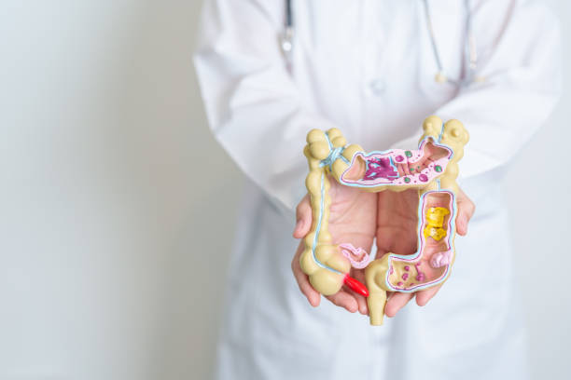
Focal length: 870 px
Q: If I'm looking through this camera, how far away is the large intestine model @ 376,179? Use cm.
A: 94.6
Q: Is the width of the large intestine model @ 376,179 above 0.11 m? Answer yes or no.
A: Yes.
